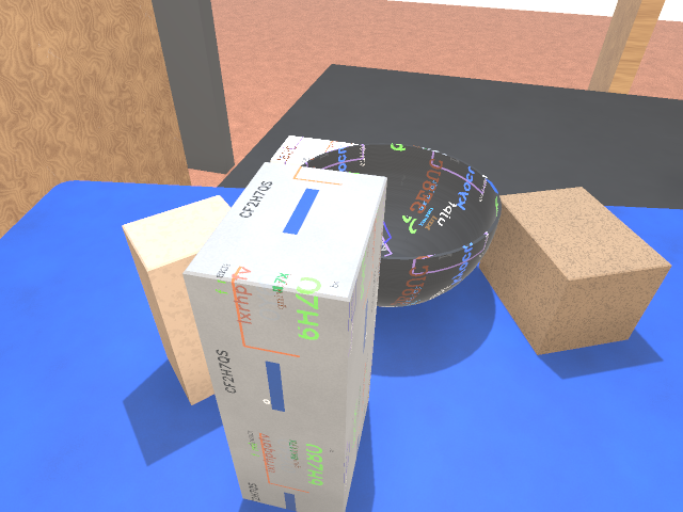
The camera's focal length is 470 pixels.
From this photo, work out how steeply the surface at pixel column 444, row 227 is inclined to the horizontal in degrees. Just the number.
56
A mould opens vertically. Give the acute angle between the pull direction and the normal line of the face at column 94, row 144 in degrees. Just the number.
90
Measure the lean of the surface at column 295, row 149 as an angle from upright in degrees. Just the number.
90
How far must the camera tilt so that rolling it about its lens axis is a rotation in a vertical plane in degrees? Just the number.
39
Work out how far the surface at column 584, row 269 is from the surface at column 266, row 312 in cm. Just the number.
21.2
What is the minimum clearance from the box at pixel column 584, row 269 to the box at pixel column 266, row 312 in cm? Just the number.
11.8
